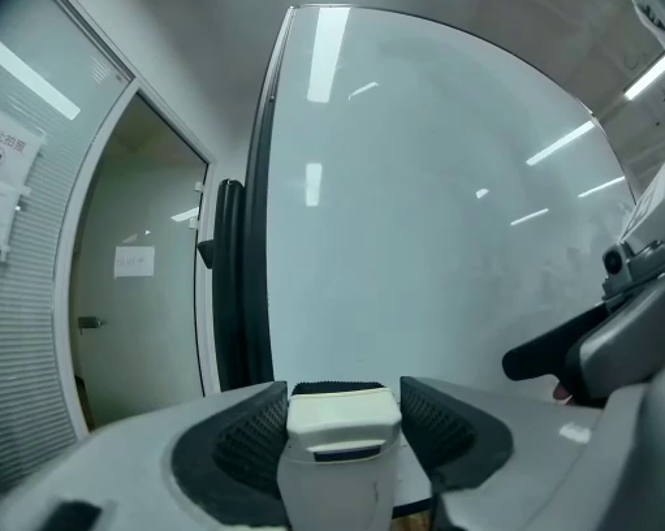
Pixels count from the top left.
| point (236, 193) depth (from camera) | 14.5 cm |
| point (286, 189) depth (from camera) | 15.7 cm |
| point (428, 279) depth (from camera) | 14.7 cm |
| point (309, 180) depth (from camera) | 15.9 cm |
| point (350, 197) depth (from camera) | 15.7 cm |
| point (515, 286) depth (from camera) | 14.8 cm |
